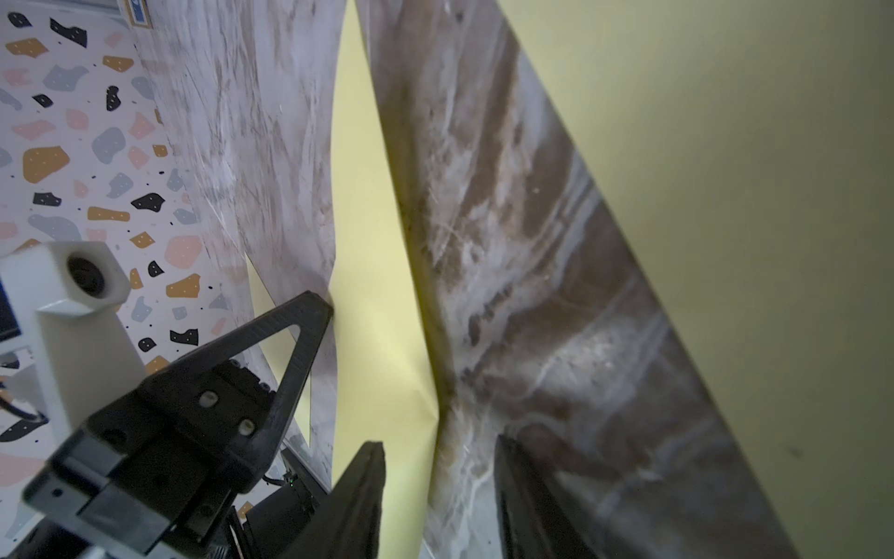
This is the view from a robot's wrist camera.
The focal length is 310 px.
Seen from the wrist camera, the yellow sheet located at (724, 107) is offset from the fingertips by 3.8 cm right.
